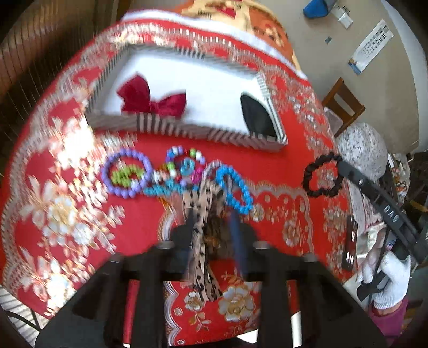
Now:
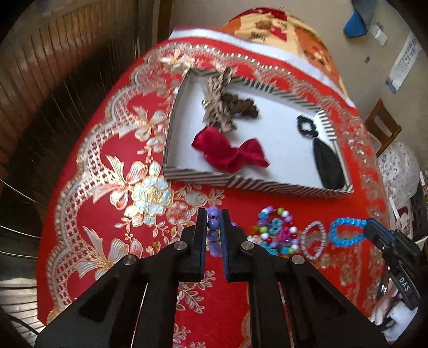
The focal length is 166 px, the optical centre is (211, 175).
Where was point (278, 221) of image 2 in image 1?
[189, 161]
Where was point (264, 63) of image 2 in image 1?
[204, 36]
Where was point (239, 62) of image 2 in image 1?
[180, 36]
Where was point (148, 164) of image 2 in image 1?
[80, 118]
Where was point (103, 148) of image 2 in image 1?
[50, 112]
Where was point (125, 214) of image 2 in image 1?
[57, 159]
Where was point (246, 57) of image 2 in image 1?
[187, 31]
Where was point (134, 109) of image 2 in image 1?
[78, 80]
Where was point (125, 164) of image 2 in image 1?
[63, 121]
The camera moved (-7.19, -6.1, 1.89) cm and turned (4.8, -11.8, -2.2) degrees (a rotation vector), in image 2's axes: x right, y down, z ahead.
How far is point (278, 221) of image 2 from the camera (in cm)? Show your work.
Same point in image 1: (189, 161)
Lens distortion: too large to triangulate
Depth by eye ≈ 20.5 cm
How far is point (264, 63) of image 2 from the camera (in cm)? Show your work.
Same point in image 1: (204, 36)
Lens distortion: too large to triangulate
Depth by eye ≈ 35.5 cm
